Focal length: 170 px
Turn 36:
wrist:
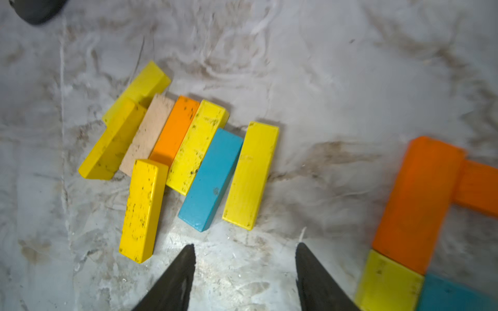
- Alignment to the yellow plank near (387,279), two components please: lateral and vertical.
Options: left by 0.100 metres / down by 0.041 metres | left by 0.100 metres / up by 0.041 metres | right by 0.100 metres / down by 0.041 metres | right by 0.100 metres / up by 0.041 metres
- right by 0.100 metres / down by 0.041 metres
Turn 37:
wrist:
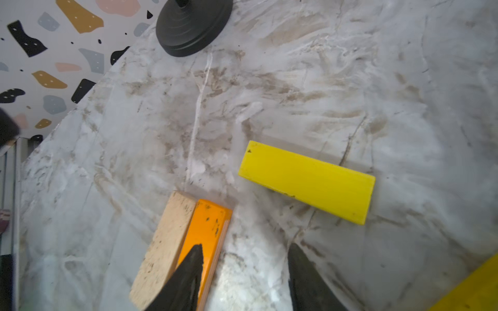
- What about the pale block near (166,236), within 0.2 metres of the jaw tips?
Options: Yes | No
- Yes
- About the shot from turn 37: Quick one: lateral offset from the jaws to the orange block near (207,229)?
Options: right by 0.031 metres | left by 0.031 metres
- left by 0.031 metres
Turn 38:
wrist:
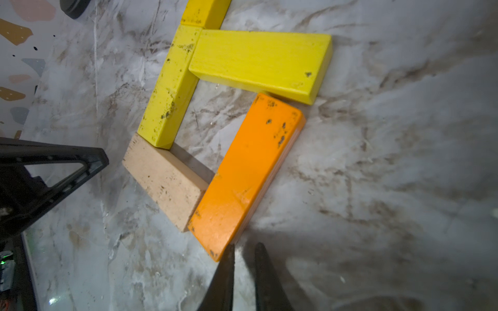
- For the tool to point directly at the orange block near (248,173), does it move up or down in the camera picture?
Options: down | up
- up
